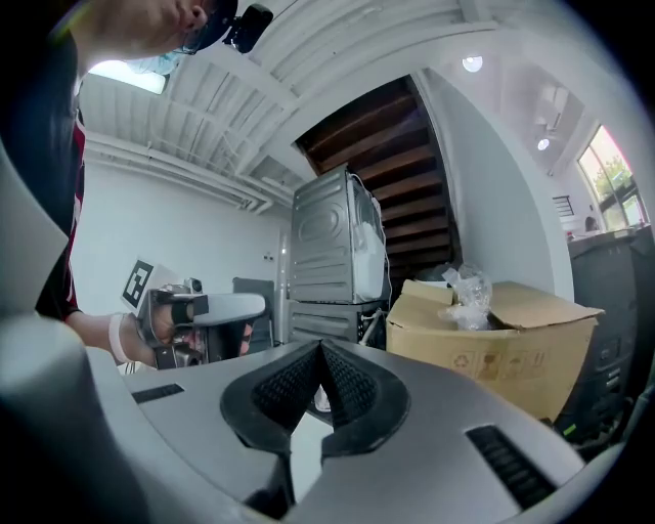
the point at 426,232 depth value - 178 cm
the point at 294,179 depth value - 211 cm
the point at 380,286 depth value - 88 cm
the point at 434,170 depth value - 127 cm
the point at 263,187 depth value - 183 cm
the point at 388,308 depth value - 95 cm
